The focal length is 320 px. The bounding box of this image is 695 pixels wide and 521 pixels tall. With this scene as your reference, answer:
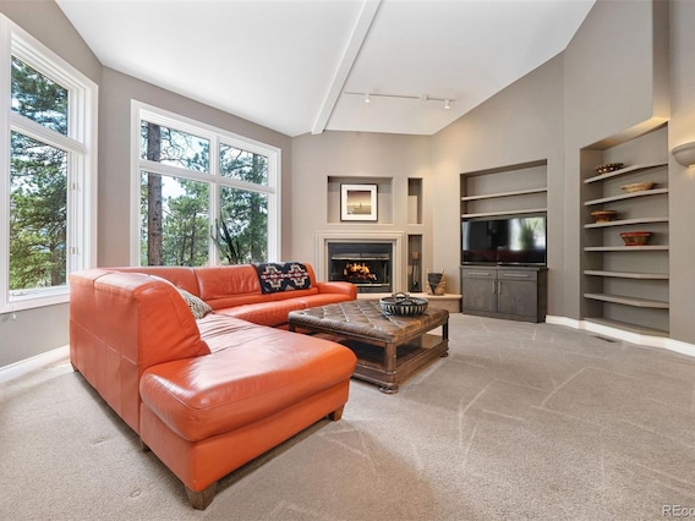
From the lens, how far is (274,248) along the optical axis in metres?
5.64

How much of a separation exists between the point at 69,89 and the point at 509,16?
447 centimetres

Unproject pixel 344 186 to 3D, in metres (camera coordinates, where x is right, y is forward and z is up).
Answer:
(-0.05, 5.98, 1.36)

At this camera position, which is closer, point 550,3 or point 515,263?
point 550,3

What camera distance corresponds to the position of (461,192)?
5.39 meters

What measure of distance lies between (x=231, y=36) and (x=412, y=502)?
158 inches

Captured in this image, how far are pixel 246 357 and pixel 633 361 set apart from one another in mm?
3228

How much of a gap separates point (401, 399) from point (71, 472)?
1649mm

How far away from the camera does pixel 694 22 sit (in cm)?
292

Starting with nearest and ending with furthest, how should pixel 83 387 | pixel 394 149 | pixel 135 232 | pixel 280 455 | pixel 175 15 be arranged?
pixel 280 455
pixel 83 387
pixel 175 15
pixel 135 232
pixel 394 149

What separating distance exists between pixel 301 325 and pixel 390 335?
0.85m

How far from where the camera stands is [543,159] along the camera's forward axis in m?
4.43

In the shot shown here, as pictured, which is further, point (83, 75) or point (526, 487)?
point (83, 75)

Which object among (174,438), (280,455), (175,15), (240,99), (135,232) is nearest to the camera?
(174,438)

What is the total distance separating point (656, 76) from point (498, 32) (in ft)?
5.19

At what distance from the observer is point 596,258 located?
4.08 meters

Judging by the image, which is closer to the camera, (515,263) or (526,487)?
(526,487)

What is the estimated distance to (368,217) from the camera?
5.98m

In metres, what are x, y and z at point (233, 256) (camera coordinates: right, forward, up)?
(-1.66, 4.73, 0.06)

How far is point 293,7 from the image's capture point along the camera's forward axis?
9.75 ft

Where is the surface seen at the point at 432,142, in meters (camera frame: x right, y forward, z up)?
(1.53, 5.84, 2.13)

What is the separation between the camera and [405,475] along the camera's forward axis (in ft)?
4.38

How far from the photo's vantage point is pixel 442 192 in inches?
221
